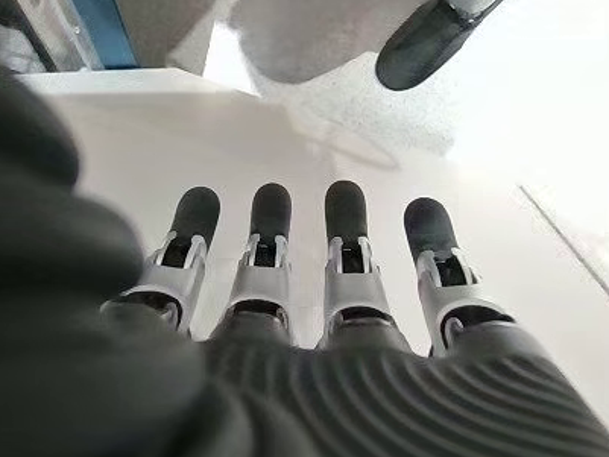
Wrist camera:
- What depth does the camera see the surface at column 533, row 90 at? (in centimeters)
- About 54.8 centimeters.
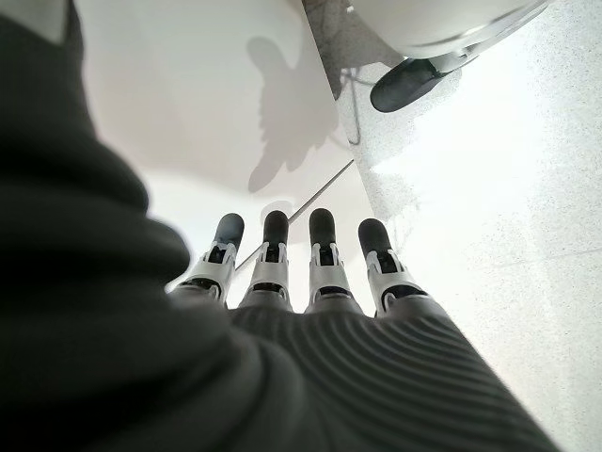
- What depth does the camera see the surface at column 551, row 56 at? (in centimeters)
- About 40.4 centimeters.
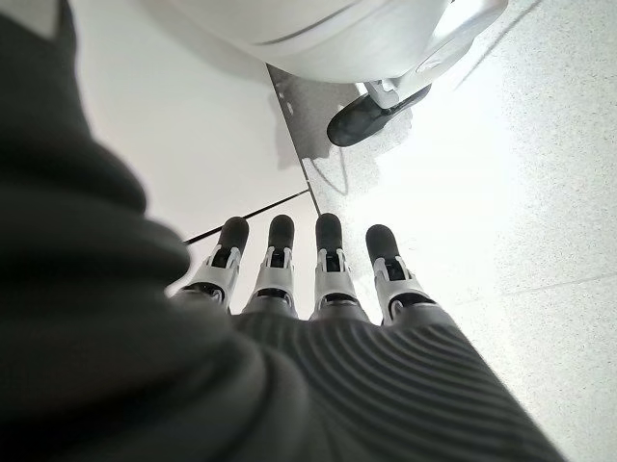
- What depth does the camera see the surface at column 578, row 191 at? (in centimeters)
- About 42.8 centimeters.
